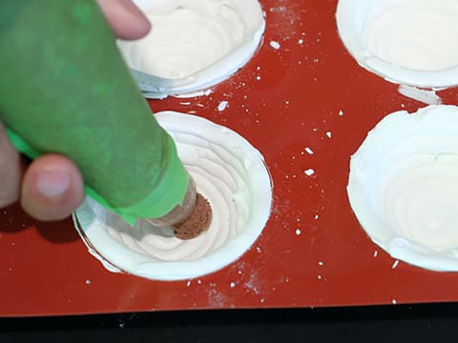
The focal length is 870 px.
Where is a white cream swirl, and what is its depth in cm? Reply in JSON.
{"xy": [213, 180], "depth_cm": 34.5}
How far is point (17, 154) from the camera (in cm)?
22.7
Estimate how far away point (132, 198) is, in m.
0.24
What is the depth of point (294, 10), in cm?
36.8
